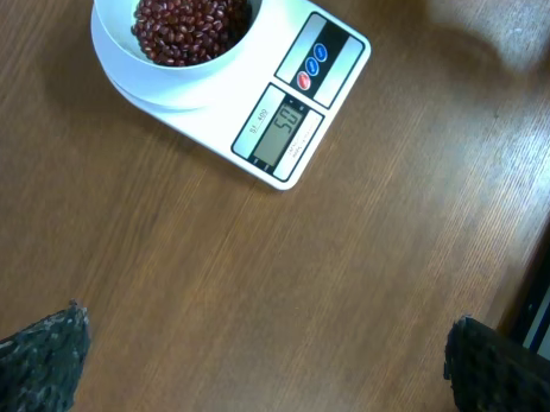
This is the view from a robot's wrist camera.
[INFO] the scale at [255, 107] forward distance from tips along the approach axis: 25.4 centimeters.
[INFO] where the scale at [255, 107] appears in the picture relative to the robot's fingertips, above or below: Above.
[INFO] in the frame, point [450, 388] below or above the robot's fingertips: Below.
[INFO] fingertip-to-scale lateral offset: 1.5 centimeters left.
